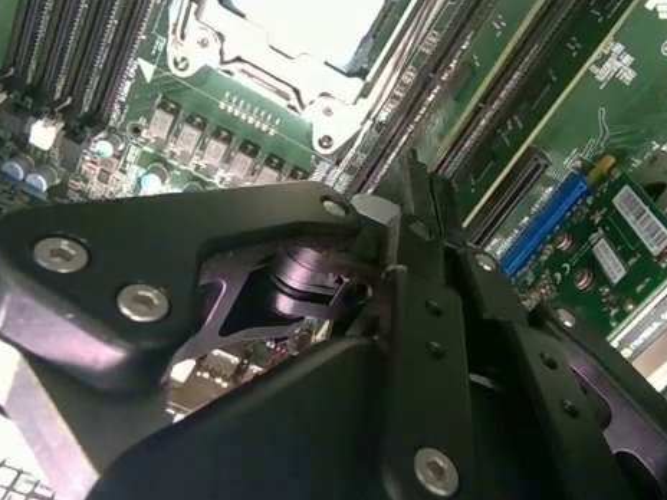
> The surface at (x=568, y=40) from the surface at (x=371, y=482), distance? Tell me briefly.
They're about 0.154 metres apart.
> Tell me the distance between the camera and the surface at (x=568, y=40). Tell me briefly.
Looks like 0.169 metres.
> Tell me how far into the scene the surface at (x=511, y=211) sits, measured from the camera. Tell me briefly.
I'd say 0.210 metres.
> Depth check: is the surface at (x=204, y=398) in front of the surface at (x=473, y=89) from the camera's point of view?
no
